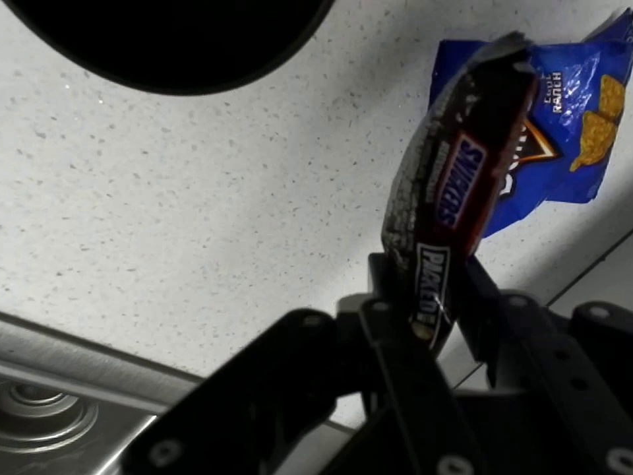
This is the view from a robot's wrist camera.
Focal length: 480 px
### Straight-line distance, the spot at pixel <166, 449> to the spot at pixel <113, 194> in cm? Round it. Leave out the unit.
20

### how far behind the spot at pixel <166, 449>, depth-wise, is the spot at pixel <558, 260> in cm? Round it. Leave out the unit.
32

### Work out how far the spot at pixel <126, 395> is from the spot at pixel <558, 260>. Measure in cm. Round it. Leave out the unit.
35

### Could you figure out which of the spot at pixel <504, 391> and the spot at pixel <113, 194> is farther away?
spot at pixel <113, 194>

